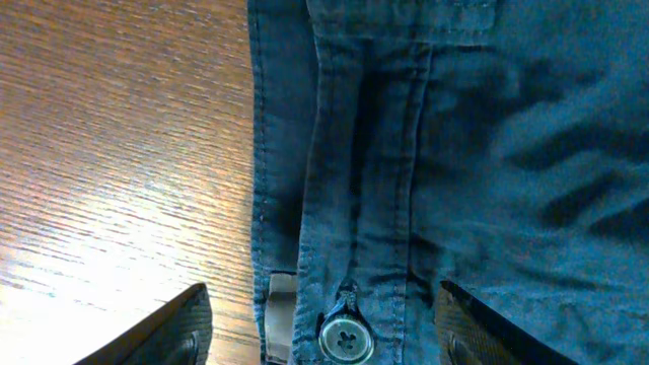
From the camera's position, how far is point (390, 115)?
0.097 meters

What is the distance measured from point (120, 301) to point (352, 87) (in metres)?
0.121

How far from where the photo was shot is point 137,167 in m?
0.111

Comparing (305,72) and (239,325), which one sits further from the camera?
(239,325)

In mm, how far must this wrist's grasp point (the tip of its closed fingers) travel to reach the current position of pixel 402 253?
31

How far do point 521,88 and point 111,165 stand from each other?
0.432 ft

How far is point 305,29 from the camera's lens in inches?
3.57

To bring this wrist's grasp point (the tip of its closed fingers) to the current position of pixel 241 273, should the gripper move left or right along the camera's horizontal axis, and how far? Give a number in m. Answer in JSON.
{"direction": "left", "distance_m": 0.030}

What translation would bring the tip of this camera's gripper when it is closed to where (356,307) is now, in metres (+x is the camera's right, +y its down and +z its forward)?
(0.011, 0.008, 0.016)

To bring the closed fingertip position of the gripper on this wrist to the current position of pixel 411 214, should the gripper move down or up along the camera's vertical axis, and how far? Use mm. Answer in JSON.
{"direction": "up", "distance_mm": 24}

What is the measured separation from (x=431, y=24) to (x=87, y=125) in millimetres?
111

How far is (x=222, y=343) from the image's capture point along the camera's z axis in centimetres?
13.2

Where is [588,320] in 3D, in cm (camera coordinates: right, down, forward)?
(8.9, 4.7, 11.1)

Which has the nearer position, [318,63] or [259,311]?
[318,63]

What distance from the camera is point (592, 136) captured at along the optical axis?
0.312ft

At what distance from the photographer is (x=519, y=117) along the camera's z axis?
3.73 inches

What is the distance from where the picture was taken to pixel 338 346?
0.112 m

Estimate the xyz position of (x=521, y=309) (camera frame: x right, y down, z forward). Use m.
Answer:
(0.067, 0.043, 0.112)

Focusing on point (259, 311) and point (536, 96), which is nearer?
point (536, 96)

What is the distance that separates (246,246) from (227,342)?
0.045 metres

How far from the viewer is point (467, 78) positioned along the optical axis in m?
0.093

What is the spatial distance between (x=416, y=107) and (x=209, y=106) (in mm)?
63

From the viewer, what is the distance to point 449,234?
0.345 ft

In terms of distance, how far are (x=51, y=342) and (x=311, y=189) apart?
5.32 inches

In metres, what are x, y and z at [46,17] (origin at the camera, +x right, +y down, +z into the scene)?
(-0.084, -0.049, 0.097)
